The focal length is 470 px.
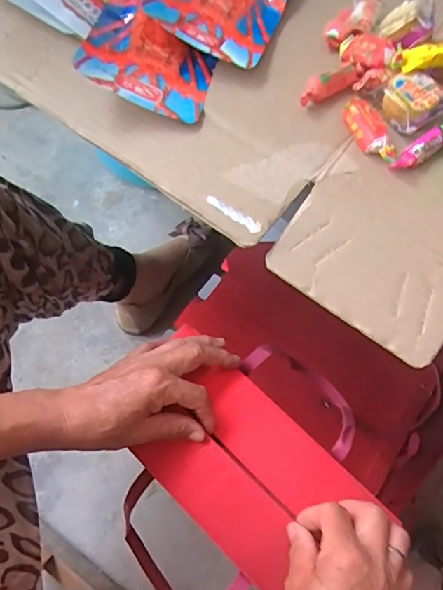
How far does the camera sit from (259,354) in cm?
46.5

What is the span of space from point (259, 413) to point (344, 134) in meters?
0.254

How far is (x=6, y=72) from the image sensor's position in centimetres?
40.2

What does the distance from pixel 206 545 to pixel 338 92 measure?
624 mm

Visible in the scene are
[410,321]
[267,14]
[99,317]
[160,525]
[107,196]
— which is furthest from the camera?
[107,196]

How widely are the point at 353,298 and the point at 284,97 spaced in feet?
0.564

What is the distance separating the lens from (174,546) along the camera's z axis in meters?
0.687

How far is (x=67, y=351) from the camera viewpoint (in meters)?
0.779

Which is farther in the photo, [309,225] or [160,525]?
[160,525]

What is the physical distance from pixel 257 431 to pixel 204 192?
0.225m

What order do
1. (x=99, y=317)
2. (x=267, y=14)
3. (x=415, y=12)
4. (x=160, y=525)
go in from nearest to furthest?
(x=415, y=12) < (x=267, y=14) < (x=160, y=525) < (x=99, y=317)

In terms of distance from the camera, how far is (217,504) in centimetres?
40.9

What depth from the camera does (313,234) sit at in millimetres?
350

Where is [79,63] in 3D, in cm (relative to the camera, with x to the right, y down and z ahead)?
(-10.4, -16.9, 34.6)

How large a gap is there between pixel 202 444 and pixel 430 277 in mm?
230

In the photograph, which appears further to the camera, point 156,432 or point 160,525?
point 160,525

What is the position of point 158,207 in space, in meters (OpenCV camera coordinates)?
(-0.122, -0.172, 0.924)

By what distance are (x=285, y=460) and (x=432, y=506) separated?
0.420 meters

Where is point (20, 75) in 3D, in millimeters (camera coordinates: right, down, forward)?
(-169, -185, 398)

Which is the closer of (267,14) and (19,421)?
(19,421)

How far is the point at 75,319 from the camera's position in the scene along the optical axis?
0.779 m

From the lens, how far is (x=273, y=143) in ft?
1.196

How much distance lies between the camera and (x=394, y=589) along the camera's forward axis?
1.110 feet
